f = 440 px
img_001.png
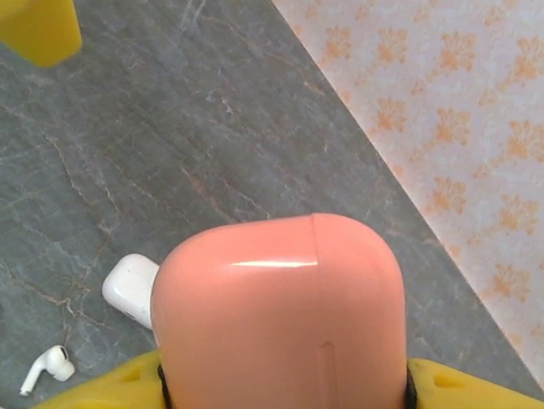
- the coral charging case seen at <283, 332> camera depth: 6.8 cm
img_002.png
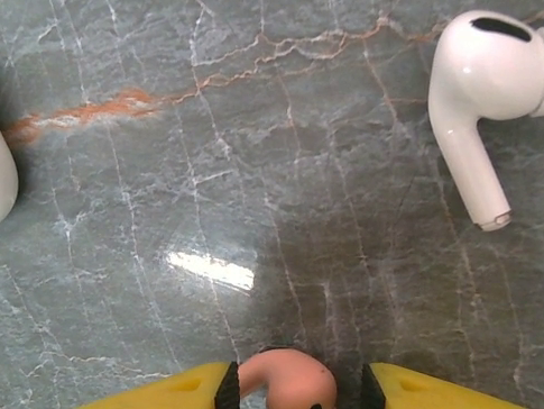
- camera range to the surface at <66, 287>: 11.7 cm
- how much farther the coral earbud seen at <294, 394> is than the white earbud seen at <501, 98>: 2.3 cm
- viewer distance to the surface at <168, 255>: 10.3 cm
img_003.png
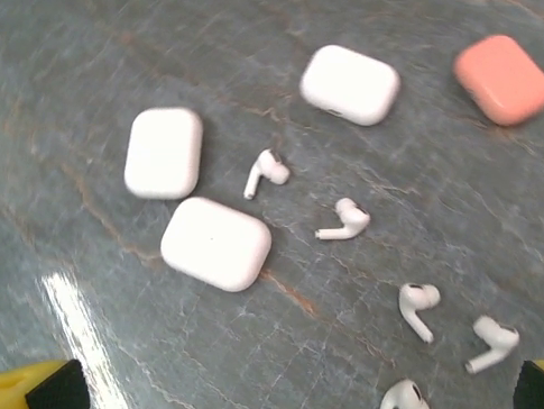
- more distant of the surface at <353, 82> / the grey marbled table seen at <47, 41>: the grey marbled table seen at <47, 41>
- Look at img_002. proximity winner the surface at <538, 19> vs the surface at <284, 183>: the surface at <538, 19>
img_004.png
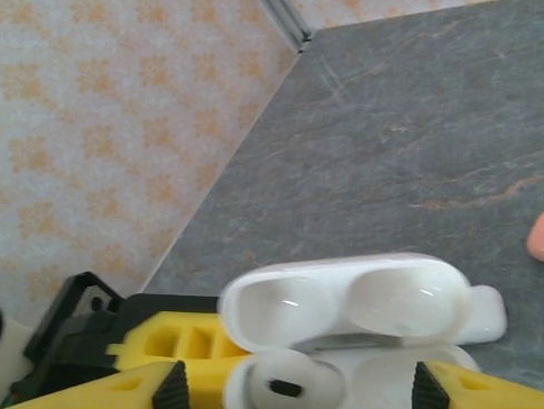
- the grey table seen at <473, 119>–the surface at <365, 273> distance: 42.6 cm
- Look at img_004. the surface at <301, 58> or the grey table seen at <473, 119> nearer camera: the grey table seen at <473, 119>
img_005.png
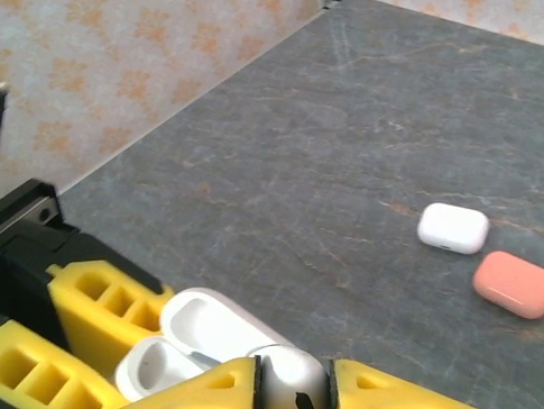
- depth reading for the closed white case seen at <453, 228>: 38.4 cm
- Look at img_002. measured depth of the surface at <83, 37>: 9.8 cm
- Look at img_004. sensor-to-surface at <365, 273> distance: 10.1 cm
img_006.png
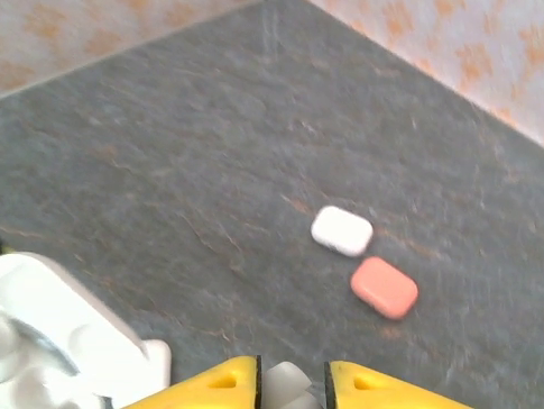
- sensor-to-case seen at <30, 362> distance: 13.8 cm
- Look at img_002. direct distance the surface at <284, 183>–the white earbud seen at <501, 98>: 4.2 cm
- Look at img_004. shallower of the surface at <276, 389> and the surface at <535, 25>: the surface at <276, 389>
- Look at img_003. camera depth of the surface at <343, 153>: 28.1 cm
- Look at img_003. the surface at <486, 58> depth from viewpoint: 27.4 cm
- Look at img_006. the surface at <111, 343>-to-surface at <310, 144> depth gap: 40.0 cm
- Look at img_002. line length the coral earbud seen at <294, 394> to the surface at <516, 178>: 5.7 cm
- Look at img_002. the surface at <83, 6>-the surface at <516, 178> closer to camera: the surface at <516, 178>
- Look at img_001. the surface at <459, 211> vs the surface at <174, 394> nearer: the surface at <174, 394>
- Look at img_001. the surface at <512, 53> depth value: 50.9 cm
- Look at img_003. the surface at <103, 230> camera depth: 27.6 cm
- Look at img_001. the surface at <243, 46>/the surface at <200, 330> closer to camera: the surface at <200, 330>
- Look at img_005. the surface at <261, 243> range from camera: 46.4 cm
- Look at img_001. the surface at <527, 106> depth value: 50.8 cm
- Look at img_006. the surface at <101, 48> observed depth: 73.2 cm
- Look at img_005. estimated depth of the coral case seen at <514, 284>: 33.5 cm
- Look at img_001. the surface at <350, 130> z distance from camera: 62.7 cm
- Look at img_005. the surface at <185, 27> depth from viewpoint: 70.9 cm
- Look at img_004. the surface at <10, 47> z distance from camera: 59.4 cm
